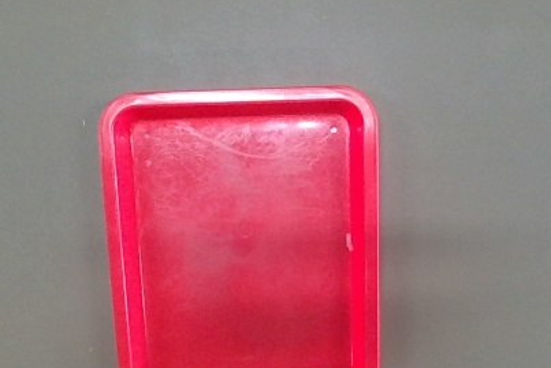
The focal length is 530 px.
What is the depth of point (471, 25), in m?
0.513
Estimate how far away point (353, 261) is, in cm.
54.5
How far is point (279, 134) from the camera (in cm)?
52.8
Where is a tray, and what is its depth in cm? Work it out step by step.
Pixel: (239, 190)
Opposite edges: (110, 260), (377, 249)
Size in the image = sqrt((377 - 110)**2 + (260 - 249)**2) = 267 px
Actual size ~ 26.6 cm
Depth = focal length * actual size / size in the image = 530 * 26.6 / 267 = 52.8 cm
